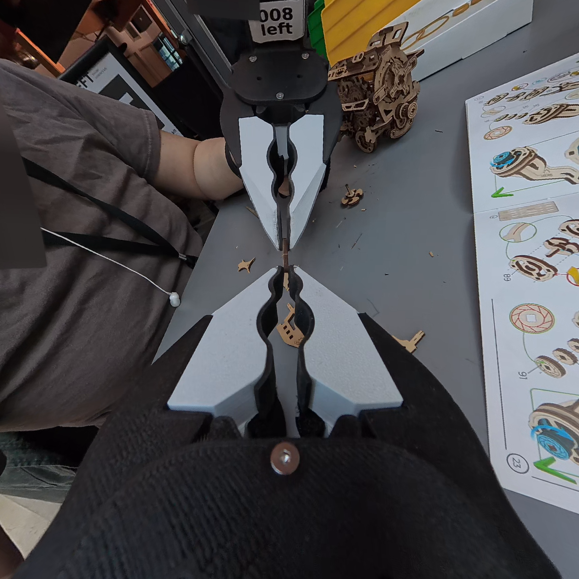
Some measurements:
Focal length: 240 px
[INFO] distance camera to the point at (x=61, y=42): 397.7 centimetres.
[INFO] distance from camera to the point at (x=157, y=64): 440.6 centimetres.
[INFO] Euclidean distance the point at (x=574, y=71) to the point at (x=142, y=526): 32.9 centimetres.
[INFO] the point at (x=443, y=42) depth (from camera): 26.8 centimetres.
[INFO] measured depth of the point at (x=142, y=526): 4.1 centimetres.
